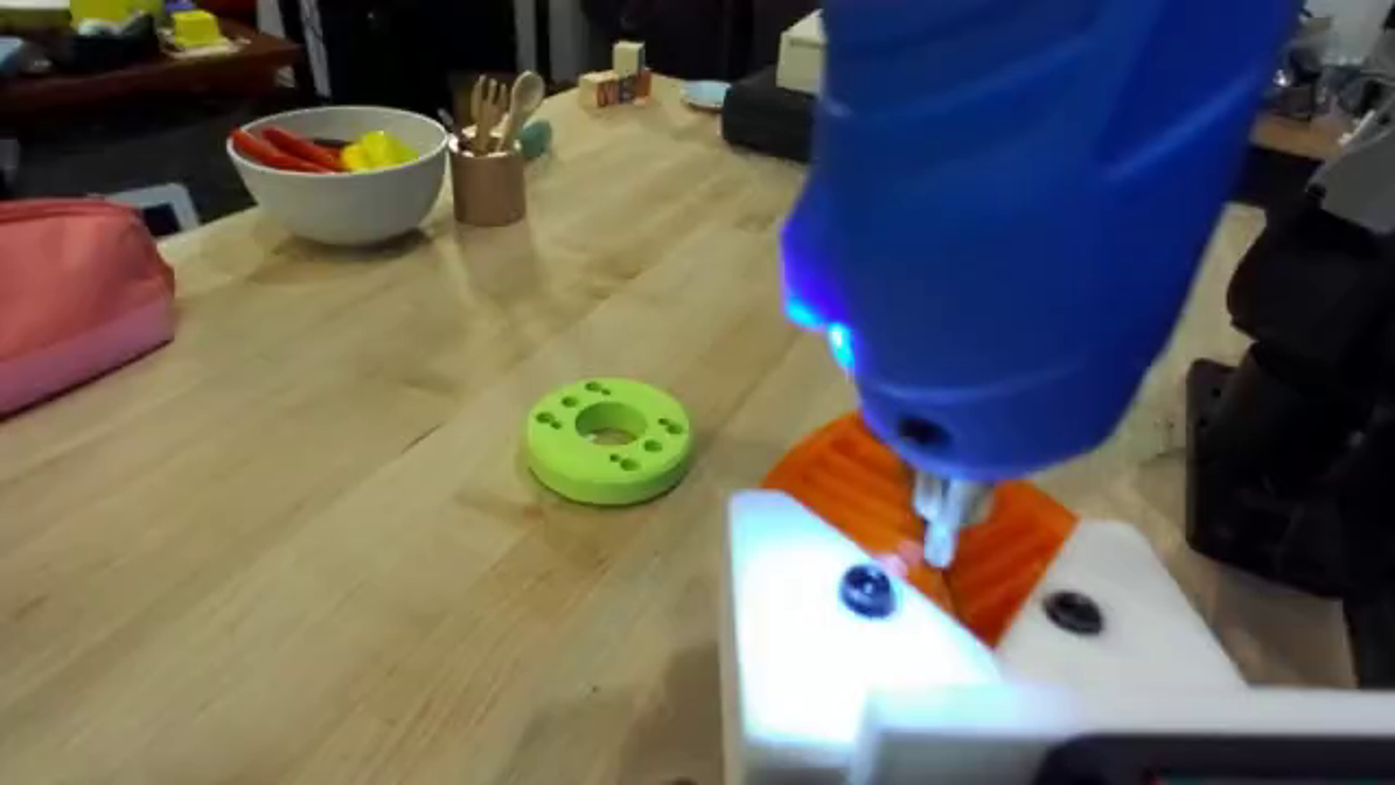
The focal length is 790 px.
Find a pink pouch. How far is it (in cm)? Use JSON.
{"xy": [77, 295], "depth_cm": 43.6}
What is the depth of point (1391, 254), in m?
0.340
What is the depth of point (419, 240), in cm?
62.1
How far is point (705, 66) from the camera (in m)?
2.153
